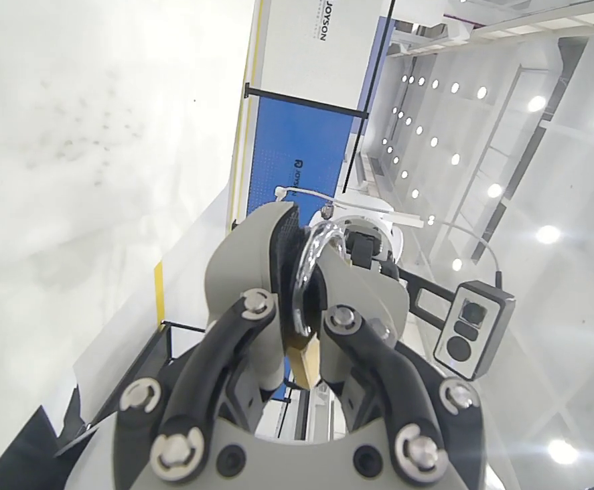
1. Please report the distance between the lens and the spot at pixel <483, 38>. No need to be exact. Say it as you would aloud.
Eight hundred thirty-eight centimetres.
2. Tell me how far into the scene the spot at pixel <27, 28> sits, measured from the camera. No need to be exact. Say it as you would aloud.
Seventeen centimetres.
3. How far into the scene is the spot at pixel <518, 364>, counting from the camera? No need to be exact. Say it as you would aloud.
Seven hundred thirty-two centimetres.
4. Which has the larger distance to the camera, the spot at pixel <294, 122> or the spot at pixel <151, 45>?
The spot at pixel <294, 122>.
